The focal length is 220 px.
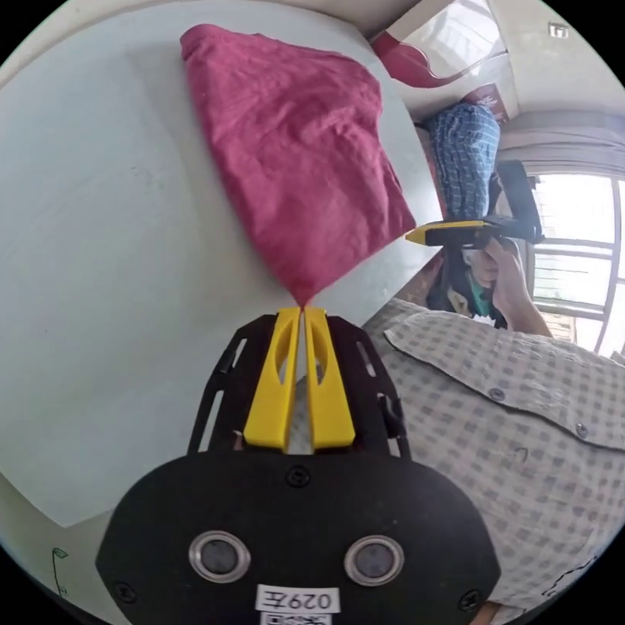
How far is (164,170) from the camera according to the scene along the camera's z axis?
0.414ft

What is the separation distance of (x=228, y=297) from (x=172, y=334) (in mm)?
57

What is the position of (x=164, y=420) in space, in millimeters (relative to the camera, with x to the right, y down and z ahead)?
(-133, 98, 155)

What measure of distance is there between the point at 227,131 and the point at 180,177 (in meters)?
0.057

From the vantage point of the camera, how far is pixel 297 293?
0.206 meters

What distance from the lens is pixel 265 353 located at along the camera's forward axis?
0.298 ft

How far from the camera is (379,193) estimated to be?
23.8cm

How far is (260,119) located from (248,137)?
0.025 m

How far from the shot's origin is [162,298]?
14.6 centimetres

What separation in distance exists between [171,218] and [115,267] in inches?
2.27

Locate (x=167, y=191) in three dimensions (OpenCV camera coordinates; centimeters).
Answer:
(-11.3, -9.5, 13.2)

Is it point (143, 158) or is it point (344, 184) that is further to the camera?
point (344, 184)

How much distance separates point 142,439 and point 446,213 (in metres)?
1.416

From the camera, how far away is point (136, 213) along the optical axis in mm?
122

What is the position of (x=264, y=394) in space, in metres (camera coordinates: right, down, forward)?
(-0.017, 0.029, 0.074)

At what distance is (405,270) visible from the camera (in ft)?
1.134

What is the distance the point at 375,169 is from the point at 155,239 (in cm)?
25.3

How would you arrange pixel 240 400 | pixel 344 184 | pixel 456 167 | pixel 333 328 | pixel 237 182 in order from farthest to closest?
pixel 456 167
pixel 344 184
pixel 237 182
pixel 333 328
pixel 240 400

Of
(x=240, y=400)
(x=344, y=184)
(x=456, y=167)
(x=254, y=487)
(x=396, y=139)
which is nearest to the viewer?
(x=254, y=487)

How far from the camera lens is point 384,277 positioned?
31.0cm

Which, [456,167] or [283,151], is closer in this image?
[283,151]

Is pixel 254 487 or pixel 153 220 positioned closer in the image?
pixel 254 487

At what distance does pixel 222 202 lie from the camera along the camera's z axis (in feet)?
0.527
